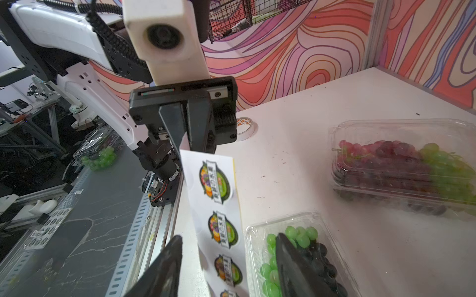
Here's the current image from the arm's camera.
**Question:** Does the white sticker sheet seen at x=209, y=170 lie left or right of the jaws?
**Answer:** left

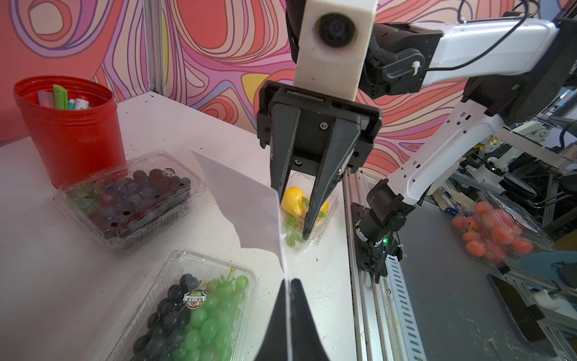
**Question:** Does the dark grape box seen at x=189, y=321 lie left or right of the jaws?
**Answer:** left

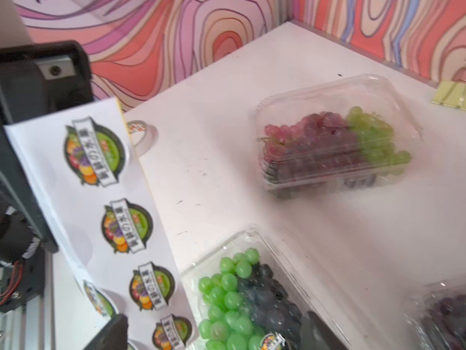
**Question:** Does the sticker seen at x=94, y=150 lie left or right of the jaws?
**Answer:** left

